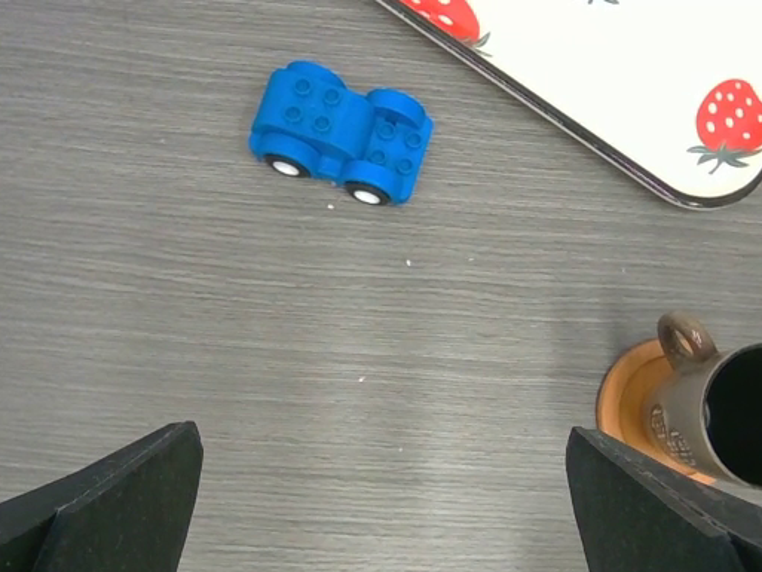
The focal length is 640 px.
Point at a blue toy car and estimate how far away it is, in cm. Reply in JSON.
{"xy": [343, 137], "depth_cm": 34.4}
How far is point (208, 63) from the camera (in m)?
0.38
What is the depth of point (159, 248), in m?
0.36
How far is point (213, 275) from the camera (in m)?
0.37
